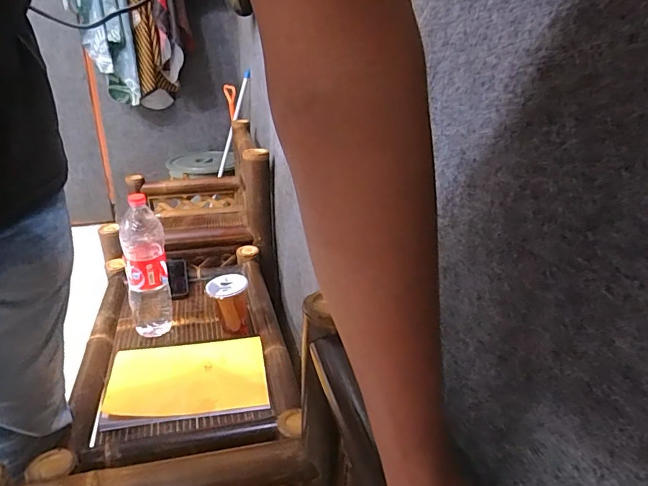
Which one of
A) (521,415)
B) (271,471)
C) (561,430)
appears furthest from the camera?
(271,471)

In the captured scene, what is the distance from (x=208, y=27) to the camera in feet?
7.05

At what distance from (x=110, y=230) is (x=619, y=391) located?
1.25 meters

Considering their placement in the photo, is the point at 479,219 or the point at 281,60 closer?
the point at 281,60

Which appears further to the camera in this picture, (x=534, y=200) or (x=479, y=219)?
(x=479, y=219)

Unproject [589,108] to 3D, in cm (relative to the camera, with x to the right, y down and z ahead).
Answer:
(14.3, -7.3, 25.1)

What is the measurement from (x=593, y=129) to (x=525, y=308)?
0.12 meters

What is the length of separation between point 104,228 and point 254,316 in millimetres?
520

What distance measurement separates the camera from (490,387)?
0.35m

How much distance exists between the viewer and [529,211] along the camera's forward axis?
0.972 feet

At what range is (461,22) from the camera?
35.3 cm

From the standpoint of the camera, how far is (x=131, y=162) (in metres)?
2.23

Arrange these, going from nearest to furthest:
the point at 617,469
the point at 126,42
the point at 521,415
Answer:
the point at 617,469
the point at 521,415
the point at 126,42

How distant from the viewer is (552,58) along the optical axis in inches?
10.59

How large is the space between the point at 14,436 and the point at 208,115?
1875 millimetres

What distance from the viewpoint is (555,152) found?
27.3 cm

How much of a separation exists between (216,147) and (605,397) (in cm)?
218.7

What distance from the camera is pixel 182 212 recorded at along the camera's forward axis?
1.75 meters

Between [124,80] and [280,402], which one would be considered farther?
[124,80]

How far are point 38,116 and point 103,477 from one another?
45.1 centimetres

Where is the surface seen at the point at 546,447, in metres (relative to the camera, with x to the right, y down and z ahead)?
(0.147, 0.136, 0.305)

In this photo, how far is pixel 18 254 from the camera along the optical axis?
1.607ft

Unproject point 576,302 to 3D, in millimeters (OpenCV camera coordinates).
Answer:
(146, 35, 269)
